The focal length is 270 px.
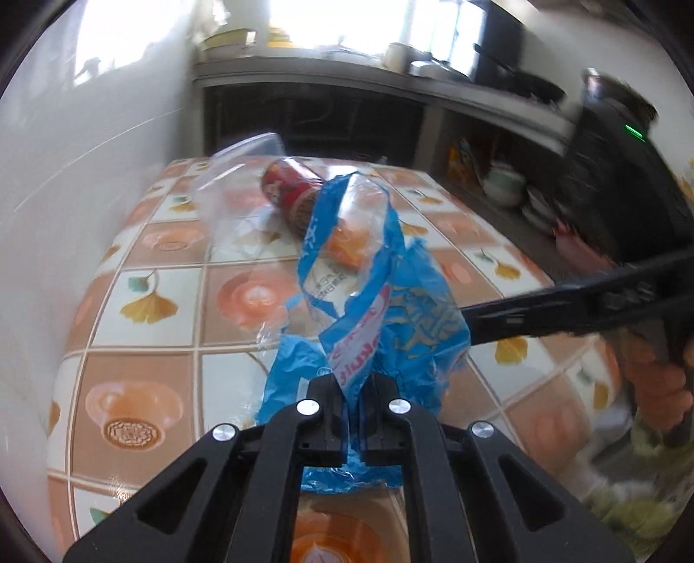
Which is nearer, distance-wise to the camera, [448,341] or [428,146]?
[448,341]

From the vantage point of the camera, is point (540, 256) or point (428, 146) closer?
point (540, 256)

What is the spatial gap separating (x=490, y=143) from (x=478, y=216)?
943 mm

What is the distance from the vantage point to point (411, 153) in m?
1.17

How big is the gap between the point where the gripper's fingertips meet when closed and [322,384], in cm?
4.1

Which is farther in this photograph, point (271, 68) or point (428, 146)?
point (428, 146)

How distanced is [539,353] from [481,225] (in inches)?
10.45

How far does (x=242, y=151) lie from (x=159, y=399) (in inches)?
9.60

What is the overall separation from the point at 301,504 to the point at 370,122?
159.8cm

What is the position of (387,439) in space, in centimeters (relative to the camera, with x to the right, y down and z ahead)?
(1.2, 4.1, 6.6)

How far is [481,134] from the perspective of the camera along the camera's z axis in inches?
38.25

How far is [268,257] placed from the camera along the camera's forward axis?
258 mm

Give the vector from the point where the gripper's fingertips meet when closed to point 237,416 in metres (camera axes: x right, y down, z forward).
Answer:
(-0.065, 0.041, 0.009)

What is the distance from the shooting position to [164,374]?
0.14 meters

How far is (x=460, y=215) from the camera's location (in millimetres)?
413

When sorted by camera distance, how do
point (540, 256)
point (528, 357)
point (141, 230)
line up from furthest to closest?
point (540, 256) > point (141, 230) > point (528, 357)

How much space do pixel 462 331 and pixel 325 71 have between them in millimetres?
1176

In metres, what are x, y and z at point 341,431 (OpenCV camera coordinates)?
(-0.002, 0.041, 0.071)

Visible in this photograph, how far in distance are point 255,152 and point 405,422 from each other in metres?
0.32

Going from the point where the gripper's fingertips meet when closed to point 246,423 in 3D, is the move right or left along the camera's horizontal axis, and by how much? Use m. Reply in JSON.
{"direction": "left", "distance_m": 0.059}

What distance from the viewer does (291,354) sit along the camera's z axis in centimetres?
13.5

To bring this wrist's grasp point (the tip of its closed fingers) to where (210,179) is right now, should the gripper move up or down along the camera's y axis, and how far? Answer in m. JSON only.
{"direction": "up", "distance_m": 0.131}

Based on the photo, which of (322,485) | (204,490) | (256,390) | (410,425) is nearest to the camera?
(204,490)

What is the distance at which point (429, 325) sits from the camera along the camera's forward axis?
11.3 centimetres

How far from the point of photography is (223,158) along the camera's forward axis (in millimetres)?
198

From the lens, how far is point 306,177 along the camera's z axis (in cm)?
27.1

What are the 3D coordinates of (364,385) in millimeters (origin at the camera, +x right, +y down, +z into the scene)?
(6, 32, 87)
